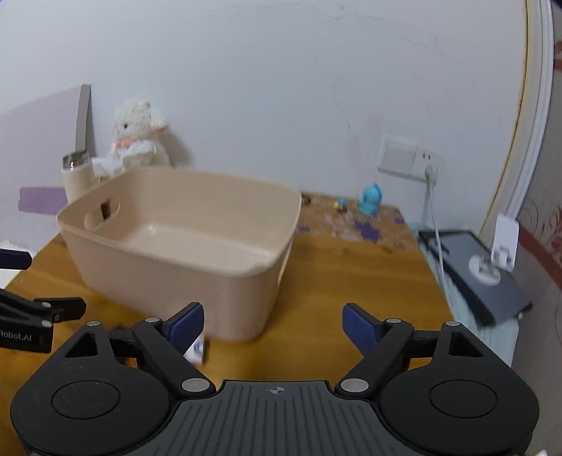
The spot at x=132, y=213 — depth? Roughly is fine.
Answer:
16 in.
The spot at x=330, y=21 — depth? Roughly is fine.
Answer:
18 in.
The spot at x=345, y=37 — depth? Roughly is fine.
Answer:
19 in.
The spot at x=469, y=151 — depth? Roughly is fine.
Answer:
22 in.
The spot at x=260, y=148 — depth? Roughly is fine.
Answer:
24 in.
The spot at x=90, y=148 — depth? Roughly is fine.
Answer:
25 in.
